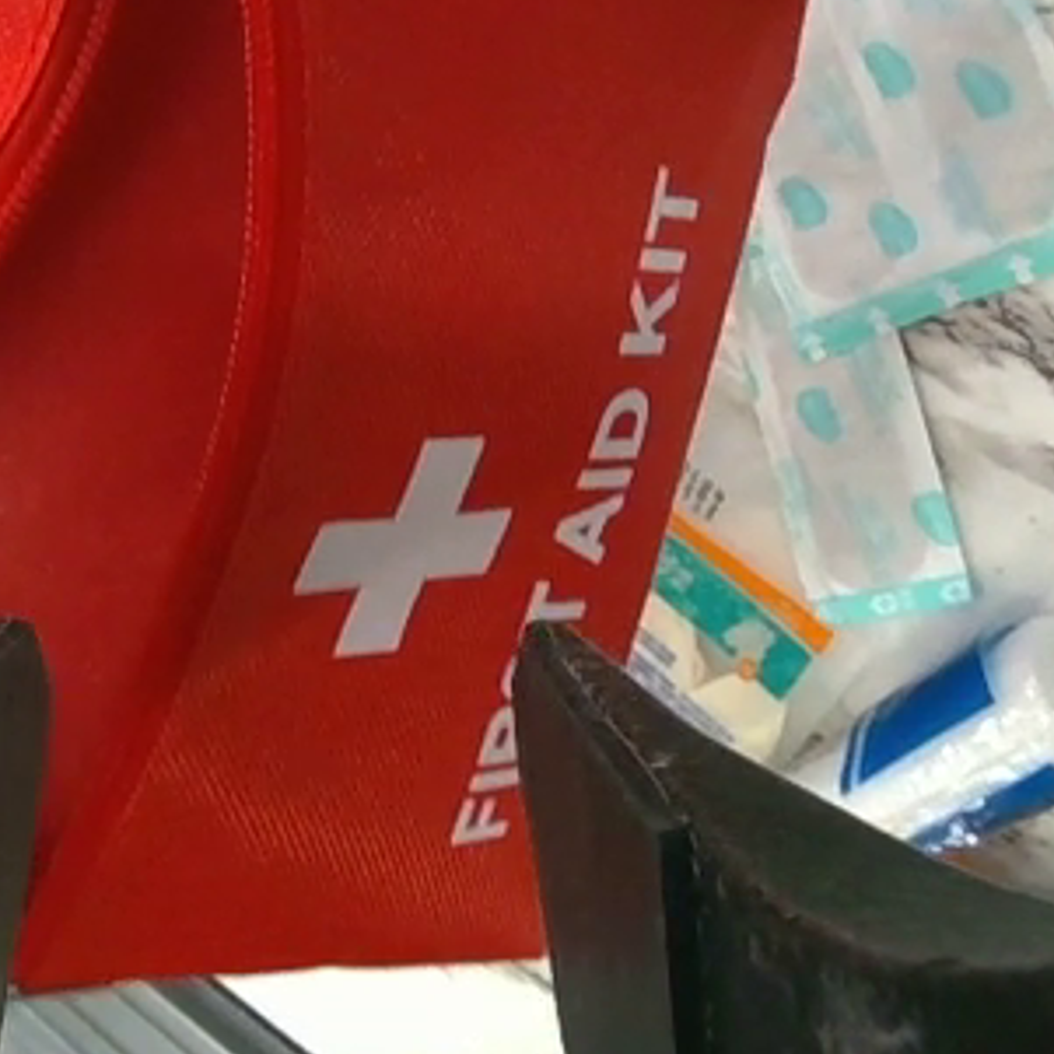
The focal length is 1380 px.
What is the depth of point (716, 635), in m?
0.319
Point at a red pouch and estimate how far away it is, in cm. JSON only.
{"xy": [302, 204], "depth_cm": 15.9}
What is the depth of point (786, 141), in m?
0.283
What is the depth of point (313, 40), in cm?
15.5
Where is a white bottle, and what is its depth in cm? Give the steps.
Location: (1052, 712)
Edges: (963, 653), (1019, 816)
Apparent size = sqrt((1019 - 963)^2 + (816 - 653)^2) = 172 px
True size: about 3.1 cm
Distance from the camera = focal length * true size / apparent size = 1380 * 3.1 / 172 = 24.9 cm
